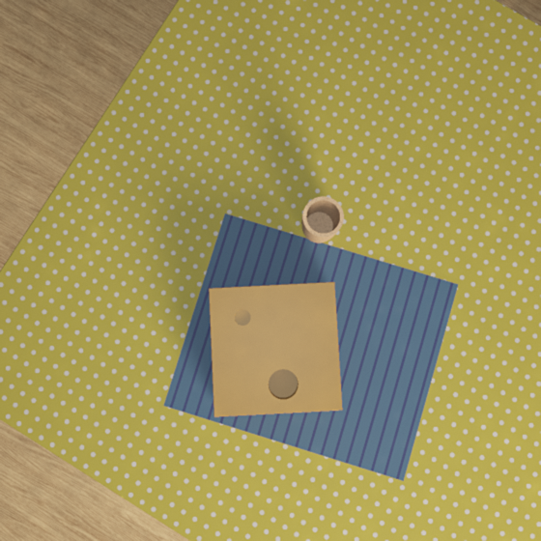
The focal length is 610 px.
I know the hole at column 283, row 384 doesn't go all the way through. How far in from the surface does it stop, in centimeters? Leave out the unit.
2
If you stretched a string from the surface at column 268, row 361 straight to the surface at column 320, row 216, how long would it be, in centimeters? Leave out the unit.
23
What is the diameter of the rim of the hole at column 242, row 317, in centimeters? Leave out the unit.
2
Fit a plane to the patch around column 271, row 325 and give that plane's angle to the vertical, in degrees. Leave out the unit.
90
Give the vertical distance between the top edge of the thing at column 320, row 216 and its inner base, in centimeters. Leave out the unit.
7
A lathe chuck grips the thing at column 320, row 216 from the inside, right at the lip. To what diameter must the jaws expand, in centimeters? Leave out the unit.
4
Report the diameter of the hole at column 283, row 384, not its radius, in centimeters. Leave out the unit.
4
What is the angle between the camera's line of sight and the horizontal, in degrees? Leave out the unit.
84
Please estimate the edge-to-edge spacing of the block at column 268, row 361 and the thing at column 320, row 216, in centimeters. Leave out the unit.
6
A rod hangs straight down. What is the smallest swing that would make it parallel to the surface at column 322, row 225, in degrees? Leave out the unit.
90
